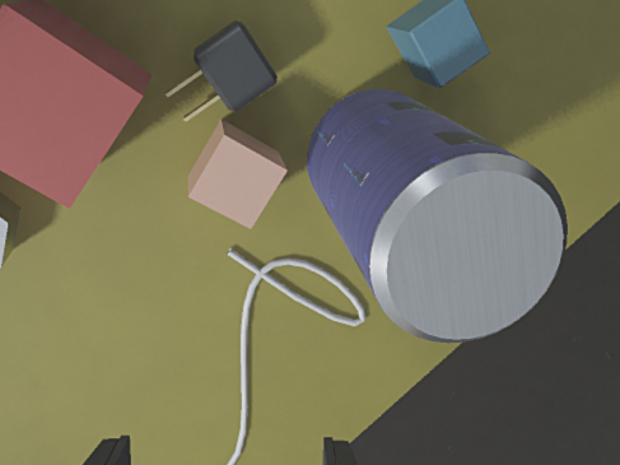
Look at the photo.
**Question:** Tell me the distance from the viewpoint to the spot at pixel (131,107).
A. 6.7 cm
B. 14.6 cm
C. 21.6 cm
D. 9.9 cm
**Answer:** C

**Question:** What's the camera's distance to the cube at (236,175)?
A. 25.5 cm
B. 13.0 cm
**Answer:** A

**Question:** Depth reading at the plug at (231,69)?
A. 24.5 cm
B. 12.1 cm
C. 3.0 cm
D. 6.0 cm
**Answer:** A

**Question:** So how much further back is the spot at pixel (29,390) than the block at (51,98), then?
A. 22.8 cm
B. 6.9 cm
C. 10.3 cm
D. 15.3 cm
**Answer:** C

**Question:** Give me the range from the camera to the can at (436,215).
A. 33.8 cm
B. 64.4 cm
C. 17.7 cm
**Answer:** C

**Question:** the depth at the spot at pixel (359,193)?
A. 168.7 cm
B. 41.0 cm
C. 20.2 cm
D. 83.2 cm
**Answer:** C

